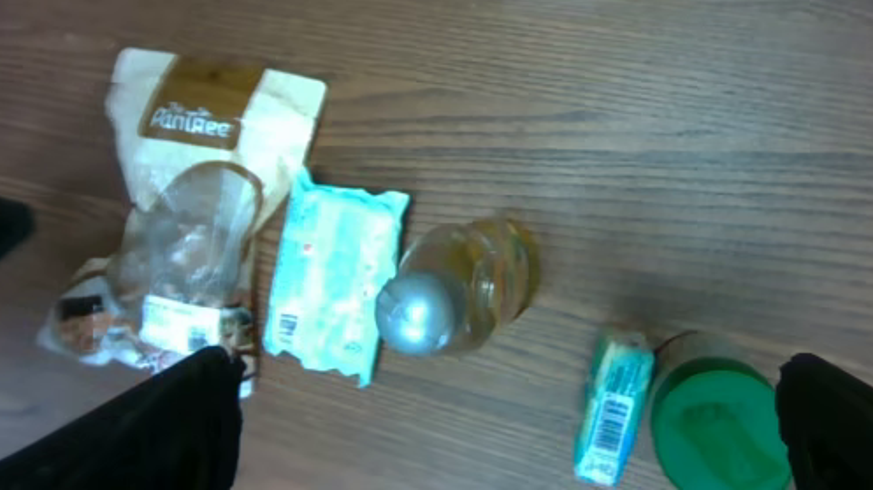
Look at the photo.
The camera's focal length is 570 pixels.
Prompt: To centre the green-lidded jar near (714, 420) in the frame, would a left or right pan of the camera help?
Response: right

Prompt: The arm sets a ruler down so it separates the green-lidded jar near (714, 420) from the bottle near (455, 295). Which side of the ruler is the green-lidded jar near (714, 420) on in the image, left or right?
Response: right

